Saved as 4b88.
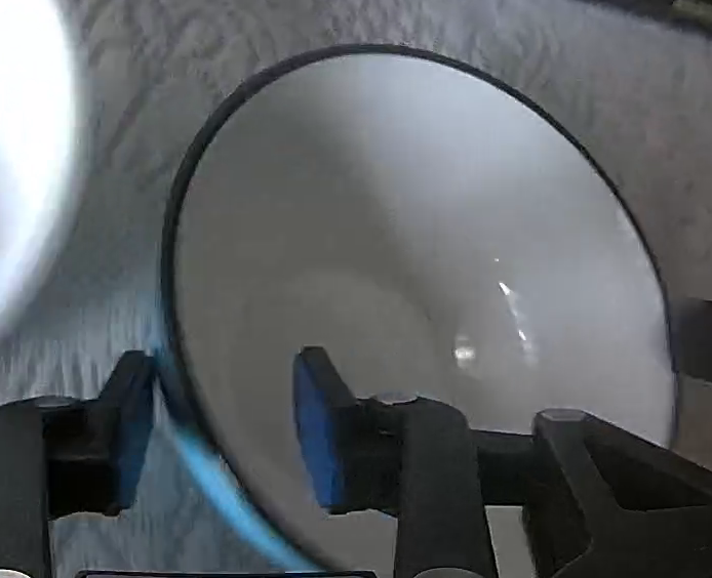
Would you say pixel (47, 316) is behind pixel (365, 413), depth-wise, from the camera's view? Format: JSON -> {"estimate": true}
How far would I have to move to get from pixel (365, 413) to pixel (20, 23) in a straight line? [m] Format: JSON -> {"estimate_m": 0.107}
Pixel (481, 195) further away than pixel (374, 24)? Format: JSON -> {"estimate": false}
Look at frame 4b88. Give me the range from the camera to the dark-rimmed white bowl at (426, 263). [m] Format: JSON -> {"estimate_m": 0.210}
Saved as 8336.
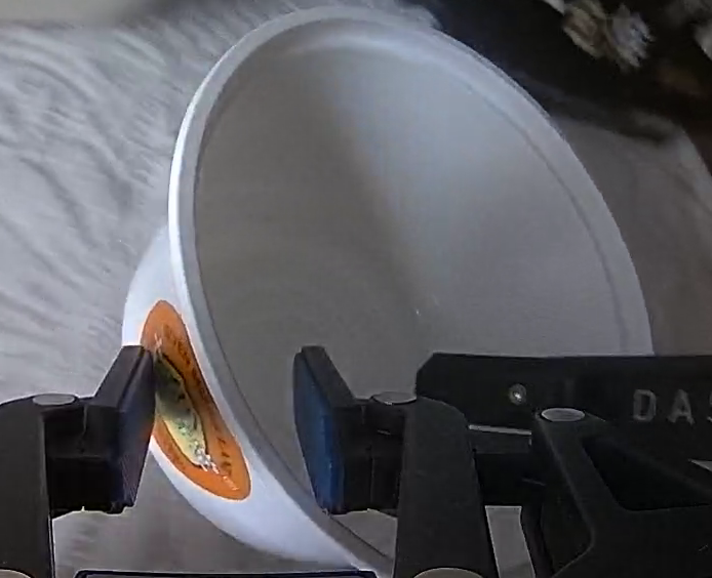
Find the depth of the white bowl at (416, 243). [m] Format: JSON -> {"estimate_m": 0.211}
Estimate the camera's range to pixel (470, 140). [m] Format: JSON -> {"estimate_m": 0.206}
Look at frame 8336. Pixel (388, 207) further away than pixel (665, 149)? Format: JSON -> {"estimate": false}
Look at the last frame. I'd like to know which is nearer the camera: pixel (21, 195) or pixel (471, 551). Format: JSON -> {"estimate": "pixel (471, 551)"}
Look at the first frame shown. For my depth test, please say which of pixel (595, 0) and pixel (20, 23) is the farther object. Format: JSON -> {"estimate": "pixel (595, 0)"}
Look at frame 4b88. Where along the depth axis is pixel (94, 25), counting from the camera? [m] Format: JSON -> {"estimate_m": 0.238}
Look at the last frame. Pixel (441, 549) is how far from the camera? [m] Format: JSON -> {"estimate_m": 0.074}
